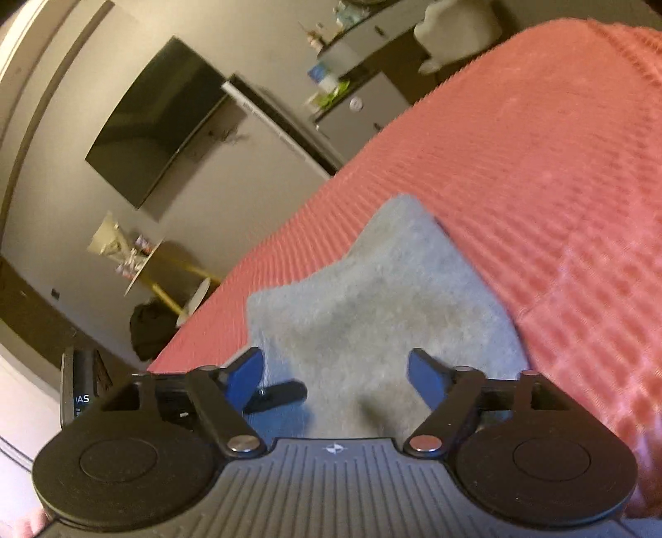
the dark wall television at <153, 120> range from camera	57.9in.
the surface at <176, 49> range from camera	49.8in.
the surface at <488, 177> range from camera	11.0in.
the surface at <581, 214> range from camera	6.8in.
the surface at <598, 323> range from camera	5.1in.
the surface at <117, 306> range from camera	85.7in.
